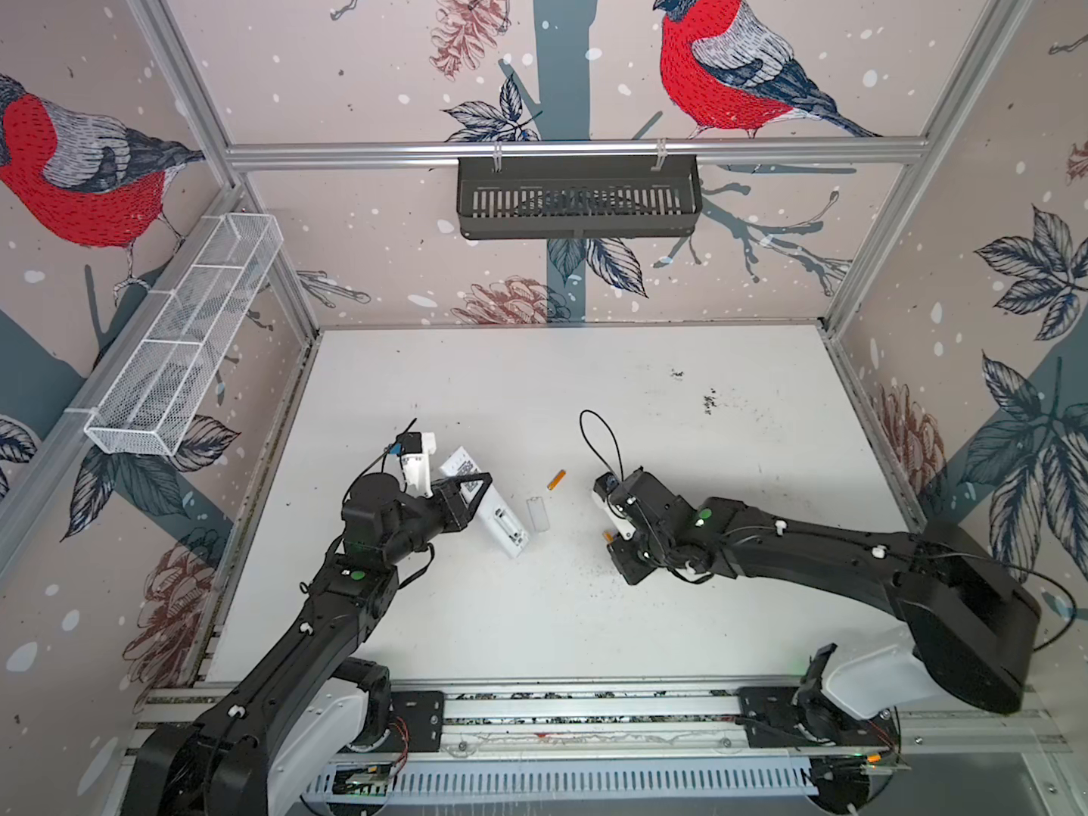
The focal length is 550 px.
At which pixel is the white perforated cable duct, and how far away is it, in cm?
(571, 775), 71.2 cm
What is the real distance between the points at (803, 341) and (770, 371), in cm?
13.5
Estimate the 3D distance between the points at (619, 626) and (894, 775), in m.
0.377
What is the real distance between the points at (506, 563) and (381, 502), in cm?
33.5
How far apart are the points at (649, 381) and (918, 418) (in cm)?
48.7
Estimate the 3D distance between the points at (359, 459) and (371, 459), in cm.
1.3
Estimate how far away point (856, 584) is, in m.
0.493
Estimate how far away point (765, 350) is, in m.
1.196
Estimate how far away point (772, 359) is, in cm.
118.7
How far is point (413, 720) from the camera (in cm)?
74.5
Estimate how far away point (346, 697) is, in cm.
61.7
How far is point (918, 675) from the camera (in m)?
0.500
